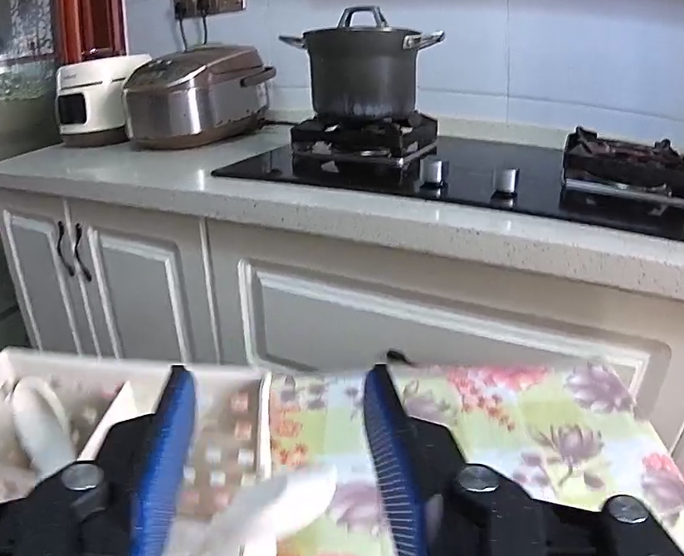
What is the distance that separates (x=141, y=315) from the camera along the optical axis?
3.113ft

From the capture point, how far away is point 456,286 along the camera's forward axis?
0.619 m

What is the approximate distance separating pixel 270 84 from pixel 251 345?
29.48 inches

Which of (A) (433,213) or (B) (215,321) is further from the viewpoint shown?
(B) (215,321)

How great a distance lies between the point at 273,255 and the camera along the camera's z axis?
73.1cm

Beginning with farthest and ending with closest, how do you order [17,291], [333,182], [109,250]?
1. [17,291]
2. [109,250]
3. [333,182]

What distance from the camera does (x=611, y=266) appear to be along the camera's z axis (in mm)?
498

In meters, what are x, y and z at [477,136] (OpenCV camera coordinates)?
(0.308, -0.310, 1.087)

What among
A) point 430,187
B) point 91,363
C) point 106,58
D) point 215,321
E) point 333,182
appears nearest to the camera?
point 91,363

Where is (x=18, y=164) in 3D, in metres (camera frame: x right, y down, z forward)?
(-0.781, -0.274, 1.048)

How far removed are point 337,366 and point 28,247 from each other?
83.2cm

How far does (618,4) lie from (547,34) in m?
0.176

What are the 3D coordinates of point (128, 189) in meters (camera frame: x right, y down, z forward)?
(-0.355, -0.147, 0.795)

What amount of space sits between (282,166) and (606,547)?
2.604 feet

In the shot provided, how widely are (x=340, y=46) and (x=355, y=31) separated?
0.036m

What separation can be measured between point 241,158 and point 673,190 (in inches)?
28.65

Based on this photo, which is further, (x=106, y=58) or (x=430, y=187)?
(x=106, y=58)

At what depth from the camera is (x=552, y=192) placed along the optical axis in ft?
2.177

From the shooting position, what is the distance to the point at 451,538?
74mm

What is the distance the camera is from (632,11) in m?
0.819

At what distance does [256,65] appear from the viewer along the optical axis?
1091 mm

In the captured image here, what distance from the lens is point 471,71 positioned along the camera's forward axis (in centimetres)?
103.5

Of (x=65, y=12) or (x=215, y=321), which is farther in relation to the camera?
(x=65, y=12)
